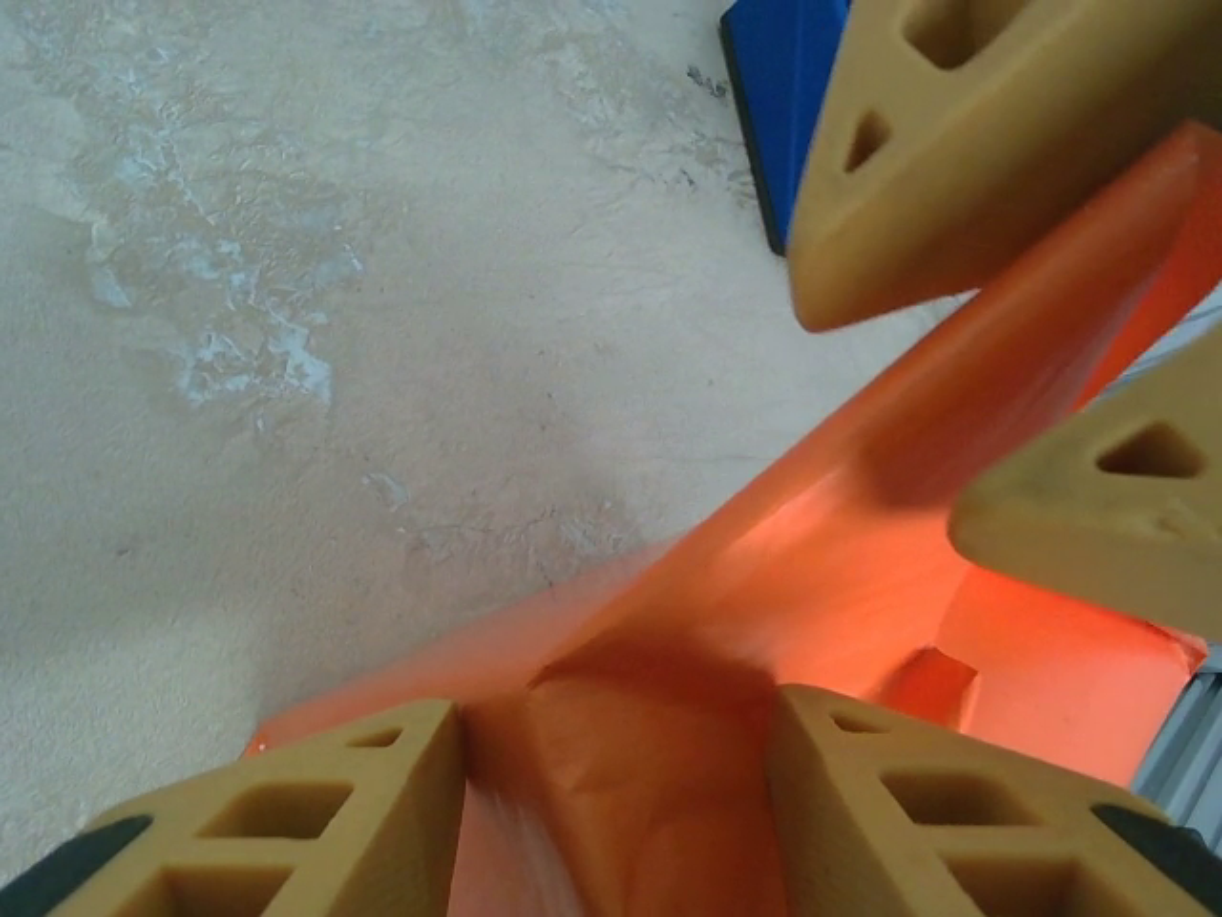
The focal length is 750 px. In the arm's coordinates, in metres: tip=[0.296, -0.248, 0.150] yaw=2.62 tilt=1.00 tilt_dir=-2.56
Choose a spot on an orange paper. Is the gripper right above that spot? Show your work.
Orange paper: at (617, 696)
Going straight down, the gripper lands at: (609, 725)
Gap right in the image ≈ -0.008 m
Gap up in the image ≈ 0.002 m
Image right, in the arm's axes = (cos(yaw), sin(yaw)) = (cos(2.62), sin(2.62)) = (-0.867, 0.498)
Image up, in the arm's axes = (-sin(yaw), cos(yaw)) = (-0.498, -0.867)
Move = gap right · image right + gap up · image up = -0.008 · (-0.867, 0.498) + 0.002 · (-0.498, -0.867) = (0.006, -0.006) m
New position = tip + move = (0.296, -0.248) + (0.006, -0.006) = (0.302, -0.254) m
Distance to move = √(0.006² + (-0.006)²) = 0.008 m
Lined up (within 0.02 m)? 0.008 < 0.02, so yes
